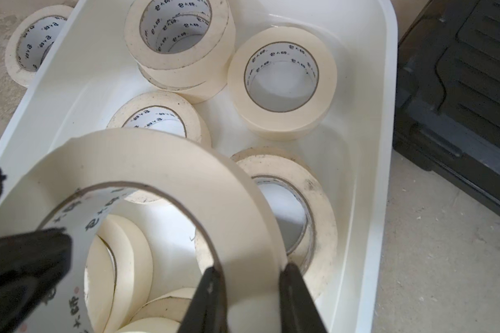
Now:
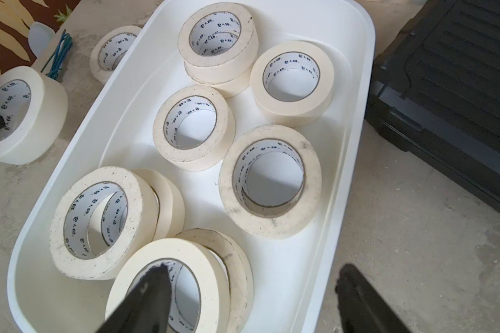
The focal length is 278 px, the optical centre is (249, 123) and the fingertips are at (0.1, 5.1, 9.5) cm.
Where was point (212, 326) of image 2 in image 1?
out of view
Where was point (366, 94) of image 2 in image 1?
[393, 110]
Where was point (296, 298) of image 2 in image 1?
out of view
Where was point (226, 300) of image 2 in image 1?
out of view
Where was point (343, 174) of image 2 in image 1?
[371, 228]
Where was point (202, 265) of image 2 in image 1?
out of view
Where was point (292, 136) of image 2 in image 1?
[293, 171]
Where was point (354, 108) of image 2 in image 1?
[377, 129]
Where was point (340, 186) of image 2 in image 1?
[368, 244]
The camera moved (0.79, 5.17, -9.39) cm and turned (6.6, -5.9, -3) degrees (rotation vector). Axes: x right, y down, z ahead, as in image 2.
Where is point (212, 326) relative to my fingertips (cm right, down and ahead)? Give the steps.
Same point in image 1: out of view, so can't triangulate
Depth by eye ≈ 25.0 cm
Right of the camera ≈ -3.3 cm
Down from the camera ≈ 17.1 cm
From the fingertips = (right, down, depth) - fingertips = (-3.3, 17.1, 25.0) - (0.1, 5.1, 9.5) = (-3.4, 12.0, 15.5) cm
Would closing now pinch that exact spot? no
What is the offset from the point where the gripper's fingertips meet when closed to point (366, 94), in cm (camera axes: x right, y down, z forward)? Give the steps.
Same point in image 1: (393, 110)
Lens distortion: small
With the camera's turn undone = (393, 110) rotated by (-6.6, 5.9, 3) degrees = (432, 151)
Disparity in x = 432 - 366 = 66 px
Pixels from centre = 432 - 249 = 183 px
Depth = (focal length · move right - pixels from centre · move ahead) / disparity = (278 · 0.79 - 183 · (-9.39)) / 66 = (219.62 - (-1718.37)) / 66 = 1937.99 / 66 = 29.4 cm
Right of the camera ≈ 12.4 cm
Down from the camera ≈ -2.9 cm
From the fingertips = (right, down, depth) - fingertips = (12.4, -2.9, 29.4) - (0.1, 5.1, 9.5) = (12.3, -8.0, 19.9) cm
Would closing now pinch that exact spot? no
